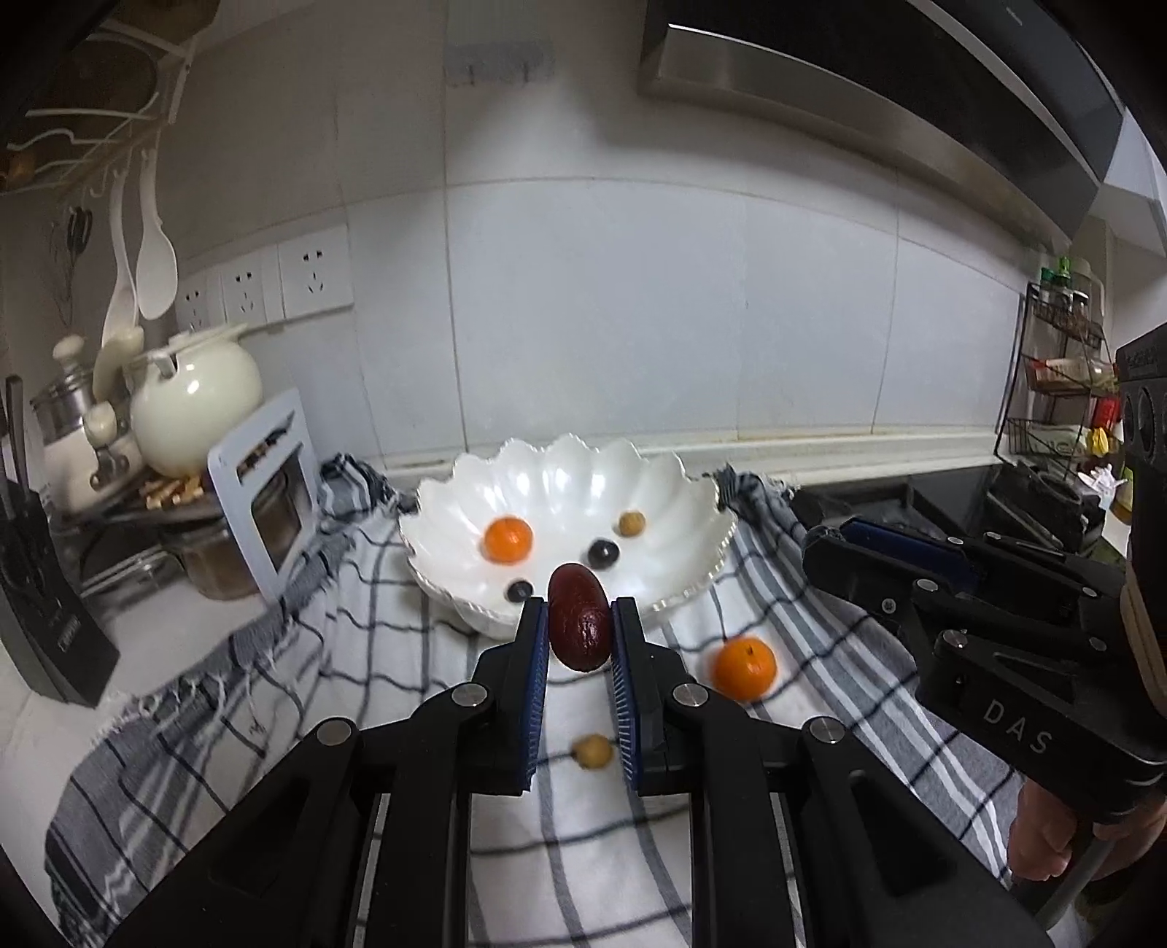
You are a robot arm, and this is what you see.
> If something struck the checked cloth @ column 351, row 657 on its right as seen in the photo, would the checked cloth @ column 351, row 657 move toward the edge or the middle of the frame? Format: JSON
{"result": "the edge"}
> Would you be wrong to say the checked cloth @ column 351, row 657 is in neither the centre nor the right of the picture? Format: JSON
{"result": "no"}
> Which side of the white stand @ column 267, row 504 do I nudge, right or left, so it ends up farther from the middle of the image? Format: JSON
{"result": "right"}
